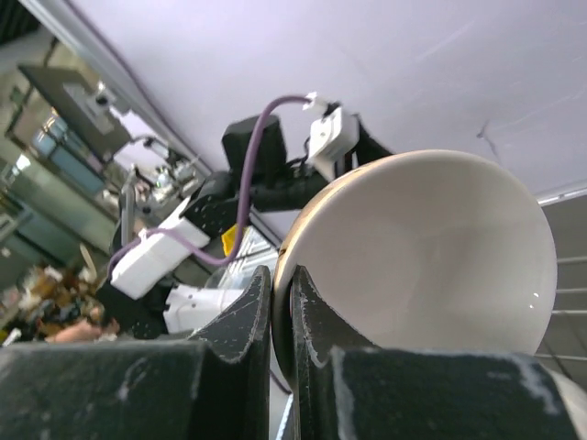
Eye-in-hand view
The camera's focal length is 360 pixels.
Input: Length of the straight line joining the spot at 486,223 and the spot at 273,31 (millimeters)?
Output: Approx. 555 millimeters.
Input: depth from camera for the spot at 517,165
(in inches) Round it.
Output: Approx. 25 inches.
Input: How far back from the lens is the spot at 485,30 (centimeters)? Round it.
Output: Approx. 50 centimeters.
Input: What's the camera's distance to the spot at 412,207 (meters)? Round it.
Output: Approx. 0.16 meters.
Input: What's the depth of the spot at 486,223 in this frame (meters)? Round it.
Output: Approx. 0.16 meters.
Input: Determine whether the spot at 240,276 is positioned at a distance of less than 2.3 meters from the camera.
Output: Yes.
